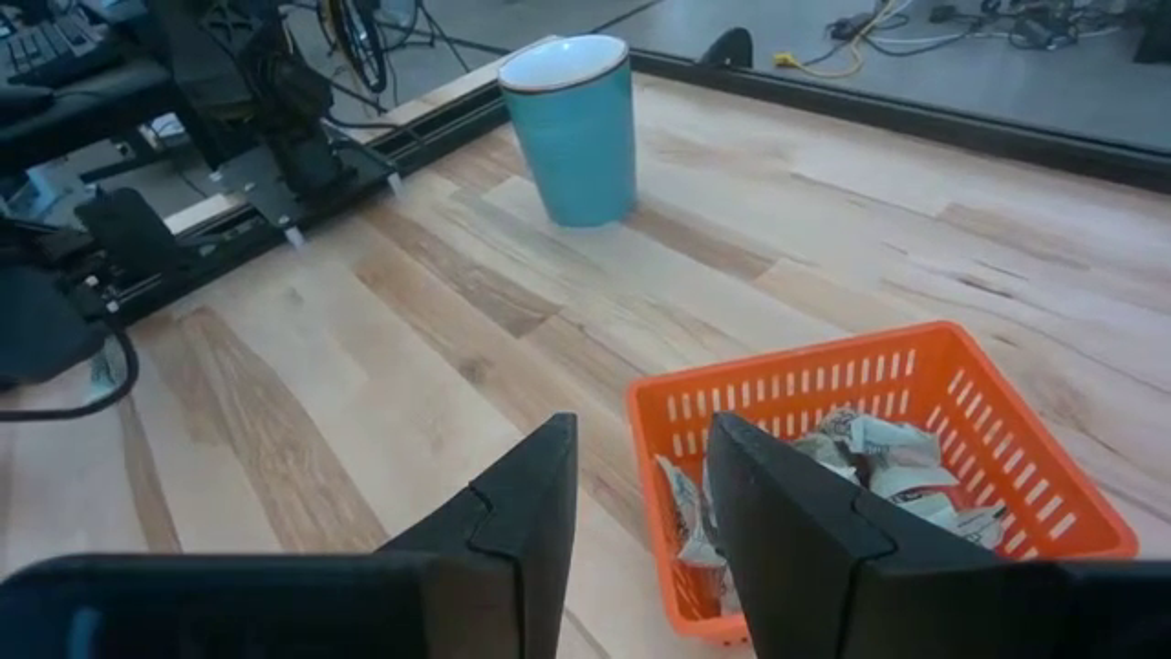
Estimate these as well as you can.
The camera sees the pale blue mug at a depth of 15.6 inches.
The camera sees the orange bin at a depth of 10.9 inches.
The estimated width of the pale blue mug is 3.4 inches.
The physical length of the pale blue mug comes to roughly 5.3 inches.
